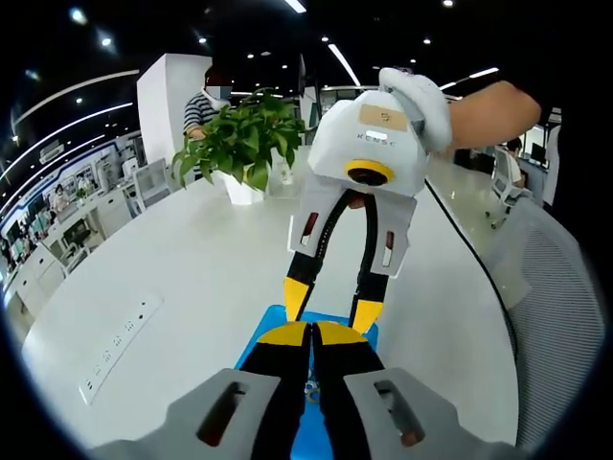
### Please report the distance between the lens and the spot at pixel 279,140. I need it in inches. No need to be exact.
around 19 inches

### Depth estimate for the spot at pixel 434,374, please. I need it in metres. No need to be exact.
around 0.16 metres

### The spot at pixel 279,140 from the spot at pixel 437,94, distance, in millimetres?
around 466 millimetres

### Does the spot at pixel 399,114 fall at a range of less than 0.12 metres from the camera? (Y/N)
Y

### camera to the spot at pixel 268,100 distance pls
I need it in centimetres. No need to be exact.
around 48 centimetres

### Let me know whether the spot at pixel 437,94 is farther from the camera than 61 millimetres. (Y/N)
Y

